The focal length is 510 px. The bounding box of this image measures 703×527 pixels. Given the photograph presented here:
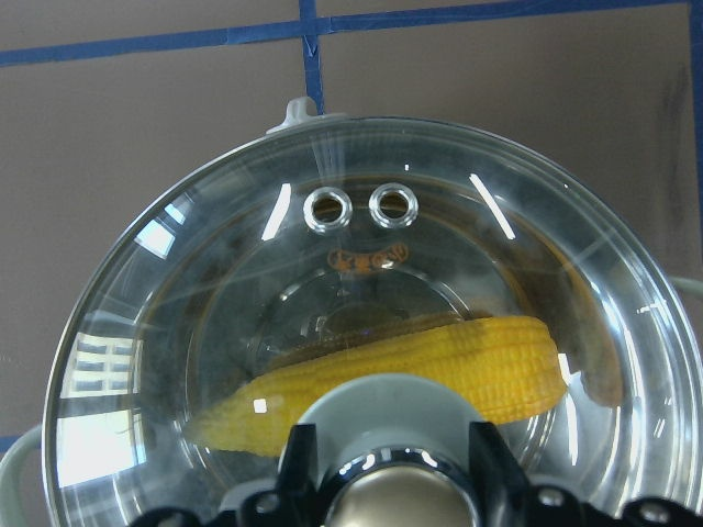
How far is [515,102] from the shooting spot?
0.31 metres

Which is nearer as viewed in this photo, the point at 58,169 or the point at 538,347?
the point at 538,347

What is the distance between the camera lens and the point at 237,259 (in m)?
0.23

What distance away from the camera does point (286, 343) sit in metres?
0.29

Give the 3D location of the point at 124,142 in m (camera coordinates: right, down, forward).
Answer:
(-0.143, -0.072, 0.311)

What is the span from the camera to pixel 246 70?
30.9cm

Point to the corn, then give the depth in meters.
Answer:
(438, 361), 0.230 meters

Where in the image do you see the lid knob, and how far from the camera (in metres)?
(389,503), 0.127 metres

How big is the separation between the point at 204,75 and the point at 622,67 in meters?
0.26

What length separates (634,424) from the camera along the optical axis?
204 millimetres

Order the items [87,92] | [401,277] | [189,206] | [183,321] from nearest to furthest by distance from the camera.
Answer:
1. [189,206]
2. [183,321]
3. [401,277]
4. [87,92]

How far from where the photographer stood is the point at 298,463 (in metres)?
0.13

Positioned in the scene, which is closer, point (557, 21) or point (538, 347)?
point (538, 347)

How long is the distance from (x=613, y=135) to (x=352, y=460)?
277mm

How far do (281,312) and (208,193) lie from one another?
0.342 ft

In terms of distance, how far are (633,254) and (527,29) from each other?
7.35 inches

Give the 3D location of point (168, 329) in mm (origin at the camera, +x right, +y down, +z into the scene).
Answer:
(-80, 29, 214)

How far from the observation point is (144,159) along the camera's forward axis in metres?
0.31

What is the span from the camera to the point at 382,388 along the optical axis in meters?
0.15

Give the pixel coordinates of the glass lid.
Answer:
[221, 286]
